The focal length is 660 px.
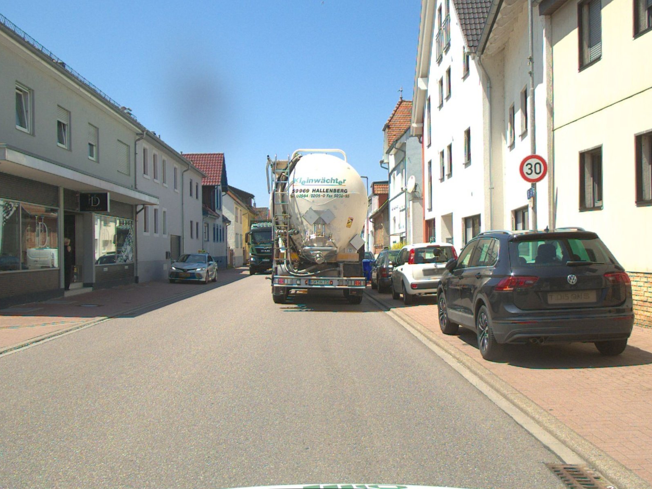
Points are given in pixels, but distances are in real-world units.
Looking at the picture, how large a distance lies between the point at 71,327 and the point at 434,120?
20176 millimetres

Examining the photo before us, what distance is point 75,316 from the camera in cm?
1548

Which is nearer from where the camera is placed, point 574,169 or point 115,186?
point 574,169

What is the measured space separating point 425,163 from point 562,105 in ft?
60.1

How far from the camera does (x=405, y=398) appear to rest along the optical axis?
6647mm

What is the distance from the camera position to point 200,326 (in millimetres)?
13128

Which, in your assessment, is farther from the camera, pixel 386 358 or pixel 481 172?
pixel 481 172

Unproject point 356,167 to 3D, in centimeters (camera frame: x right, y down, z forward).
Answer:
(76, -182, 1625)

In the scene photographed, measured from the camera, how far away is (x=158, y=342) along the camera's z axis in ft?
35.4

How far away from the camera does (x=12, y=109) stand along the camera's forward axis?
17441 millimetres

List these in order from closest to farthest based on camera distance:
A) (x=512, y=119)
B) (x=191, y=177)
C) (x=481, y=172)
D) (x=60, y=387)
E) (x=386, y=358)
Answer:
(x=60, y=387)
(x=386, y=358)
(x=512, y=119)
(x=481, y=172)
(x=191, y=177)

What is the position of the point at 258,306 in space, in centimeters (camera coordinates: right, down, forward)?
(-179, 156, 1750)

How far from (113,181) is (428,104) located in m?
15.6

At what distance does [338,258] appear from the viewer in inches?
645

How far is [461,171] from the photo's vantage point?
78.3ft

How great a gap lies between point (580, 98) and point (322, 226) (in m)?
6.24

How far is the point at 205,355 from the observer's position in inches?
362

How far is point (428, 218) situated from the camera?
1251 inches

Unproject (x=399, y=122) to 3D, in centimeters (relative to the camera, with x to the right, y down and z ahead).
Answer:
(491, -777, 4383)

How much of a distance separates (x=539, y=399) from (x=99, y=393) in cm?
451

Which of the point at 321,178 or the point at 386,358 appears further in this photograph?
the point at 321,178

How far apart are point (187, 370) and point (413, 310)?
8.48m

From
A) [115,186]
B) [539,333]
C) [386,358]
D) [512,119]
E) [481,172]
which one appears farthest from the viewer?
[115,186]
